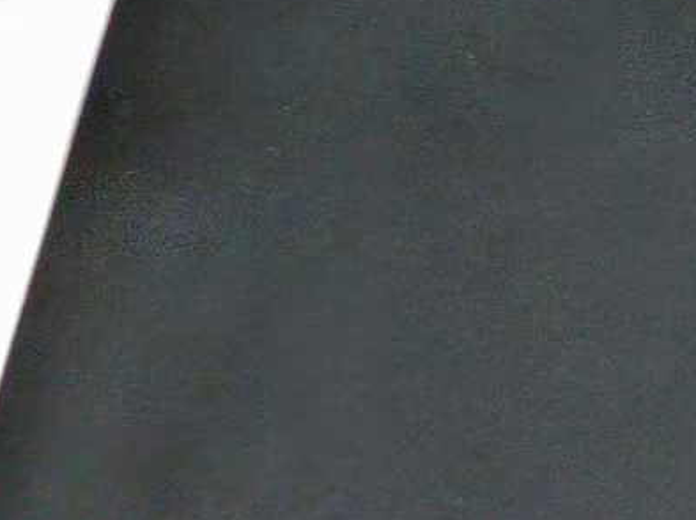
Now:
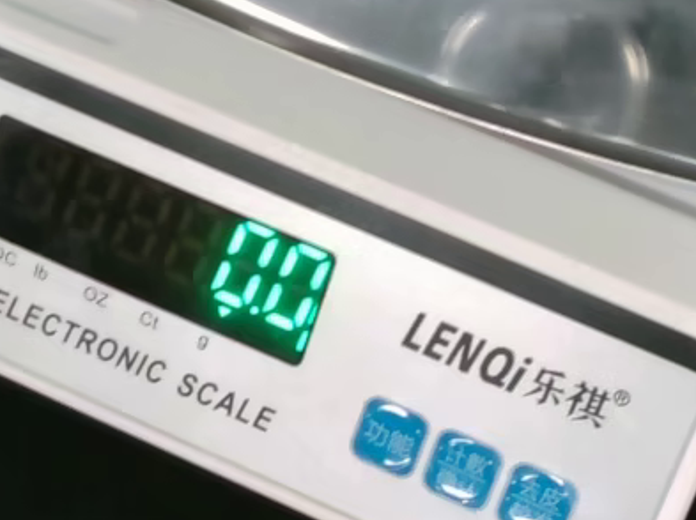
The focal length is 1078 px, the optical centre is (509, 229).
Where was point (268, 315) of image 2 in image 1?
out of view
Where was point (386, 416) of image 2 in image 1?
out of view
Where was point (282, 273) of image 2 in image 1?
out of view
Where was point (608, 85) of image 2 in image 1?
out of view
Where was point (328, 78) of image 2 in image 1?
out of view
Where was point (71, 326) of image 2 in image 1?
out of view
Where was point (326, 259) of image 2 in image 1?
out of view
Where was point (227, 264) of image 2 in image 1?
out of view
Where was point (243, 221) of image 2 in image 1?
out of view
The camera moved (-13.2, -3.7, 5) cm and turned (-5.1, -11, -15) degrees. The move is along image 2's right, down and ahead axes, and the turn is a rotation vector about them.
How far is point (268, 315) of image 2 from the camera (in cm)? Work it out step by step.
Match in image 1: out of view, so can't triangulate
Estimated depth ≈ 22.2 cm
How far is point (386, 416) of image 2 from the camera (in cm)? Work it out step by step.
Match in image 1: out of view, so can't triangulate
Estimated depth ≈ 21.8 cm
